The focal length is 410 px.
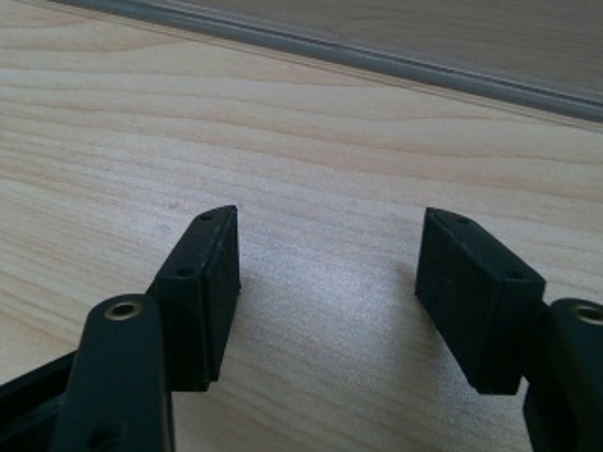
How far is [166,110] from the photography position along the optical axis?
14.2 centimetres

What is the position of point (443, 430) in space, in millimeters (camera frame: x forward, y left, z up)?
(93, -32, -46)

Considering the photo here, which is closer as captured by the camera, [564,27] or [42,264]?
[42,264]

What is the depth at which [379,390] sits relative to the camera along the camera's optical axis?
97mm

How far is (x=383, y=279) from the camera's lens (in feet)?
0.367

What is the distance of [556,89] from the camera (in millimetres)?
149

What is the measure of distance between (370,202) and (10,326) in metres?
0.103

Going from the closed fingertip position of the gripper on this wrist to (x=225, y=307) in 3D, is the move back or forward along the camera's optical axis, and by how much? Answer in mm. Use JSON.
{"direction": "back", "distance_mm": 31}

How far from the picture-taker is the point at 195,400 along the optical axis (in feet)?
0.313

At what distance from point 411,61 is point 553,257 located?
86 mm

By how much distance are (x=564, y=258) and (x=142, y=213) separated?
12.2 cm

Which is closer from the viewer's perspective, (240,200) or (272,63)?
(240,200)

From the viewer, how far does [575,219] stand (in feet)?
0.403

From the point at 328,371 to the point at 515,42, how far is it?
5.77 inches

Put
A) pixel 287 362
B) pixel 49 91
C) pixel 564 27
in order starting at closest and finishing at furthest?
pixel 287 362
pixel 49 91
pixel 564 27

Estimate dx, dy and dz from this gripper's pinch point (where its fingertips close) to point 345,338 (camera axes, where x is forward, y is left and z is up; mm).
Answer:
(-9, -4, -22)

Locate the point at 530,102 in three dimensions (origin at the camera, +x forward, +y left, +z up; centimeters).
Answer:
(14.6, -8.1, 4.4)

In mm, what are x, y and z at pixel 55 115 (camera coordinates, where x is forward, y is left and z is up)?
(140, 85, 38)

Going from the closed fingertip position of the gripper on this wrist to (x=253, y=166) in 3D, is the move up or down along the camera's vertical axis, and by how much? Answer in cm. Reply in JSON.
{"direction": "up", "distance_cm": 2.5}

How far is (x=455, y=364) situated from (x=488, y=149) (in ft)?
0.239

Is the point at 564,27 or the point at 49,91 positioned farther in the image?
the point at 564,27

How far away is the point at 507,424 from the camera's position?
0.307ft

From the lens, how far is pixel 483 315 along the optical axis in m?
0.070

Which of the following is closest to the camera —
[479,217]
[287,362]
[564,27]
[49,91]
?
[287,362]

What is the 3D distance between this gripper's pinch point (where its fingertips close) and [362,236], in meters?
0.013

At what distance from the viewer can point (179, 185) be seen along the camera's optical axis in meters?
0.126

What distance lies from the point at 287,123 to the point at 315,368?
0.081m
